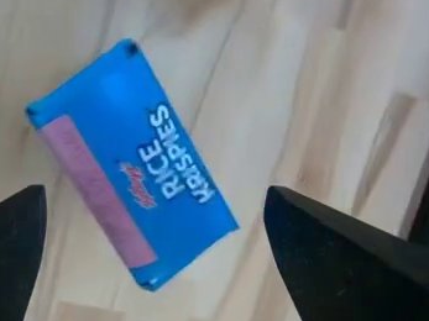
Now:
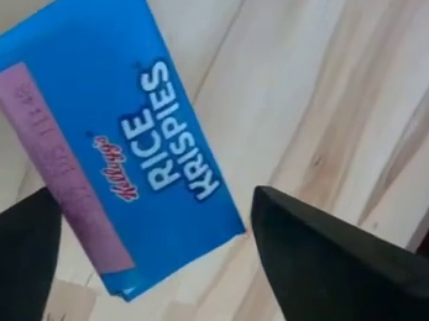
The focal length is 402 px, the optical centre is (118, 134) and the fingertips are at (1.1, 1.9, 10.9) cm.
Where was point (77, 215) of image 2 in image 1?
[110, 223]
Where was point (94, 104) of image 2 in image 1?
[118, 139]
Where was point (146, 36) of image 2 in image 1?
[150, 88]
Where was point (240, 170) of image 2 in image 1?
[237, 183]
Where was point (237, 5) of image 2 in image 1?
[217, 53]
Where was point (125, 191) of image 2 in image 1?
[145, 202]
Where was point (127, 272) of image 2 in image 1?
[152, 264]
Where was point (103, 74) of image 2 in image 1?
[124, 116]
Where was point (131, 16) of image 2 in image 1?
[139, 77]
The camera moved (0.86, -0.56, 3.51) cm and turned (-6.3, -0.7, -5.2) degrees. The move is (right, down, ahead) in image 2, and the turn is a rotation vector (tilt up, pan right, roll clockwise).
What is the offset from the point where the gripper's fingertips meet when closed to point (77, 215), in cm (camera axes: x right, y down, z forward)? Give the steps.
In image 1: (110, 223)
Lens distortion: small
Corrected for the turn = (110, 223) rotated by (6.3, 0.7, 5.2) degrees = (109, 177)
Shift in y = 177 − 215 = -38 px
Pixels from centre = 177 − 134 = 43 px
Depth = (focal length × move down − pixels from centre × move ahead) / shift = (402 × (-0.56) − 43 × 3.51) / (-38) = (-225.12 − 150.93) / (-38) = -376.05 / (-38) = 9.9 cm
Right of the camera = (x − centre x) × depth / focal length = (77 − 118) × 9.9 / 402 = -1.0 cm
Down from the camera = (y − centre y) × depth / focal length = (215 − 134) × 9.9 / 402 = 2.0 cm
From the fingertips = (right, down, depth) − fingertips = (-1.0, 2.0, 9.9) − (1.1, 1.9, 10.9) = (-2.1, 0.1, -1.0) cm
If I closed now, would that point be between the fingertips? maybe
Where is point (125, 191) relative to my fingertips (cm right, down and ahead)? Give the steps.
In image 1: (145, 202)
Lens distortion: small
Corrected for the turn = (145, 202) rotated by (6.3, 0.7, 5.2) degrees = (145, 160)
Shift in y = 160 − 191 = -31 px
Pixels from centre = 160 − 134 = 26 px
Depth = (focal length × move down − pixels from centre × move ahead) / shift = (402 × (-0.56) − 26 × 3.51) / (-31) = (-225.12 − 91.26) / (-31) = -316.38 / (-31) = 10.2 cm
Right of the camera = (x − centre x) × depth / focal length = (125 − 118) × 10.2 / 402 = 0.2 cm
Down from the camera = (y − centre y) × depth / focal length = (191 − 134) × 10.2 / 402 = 1.4 cm
From the fingertips = (right, down, depth) − fingertips = (0.2, 1.4, 10.2) − (1.1, 1.9, 10.9) = (-0.9, -0.5, -0.7) cm
If I closed now, would that point be between the fingertips? yes
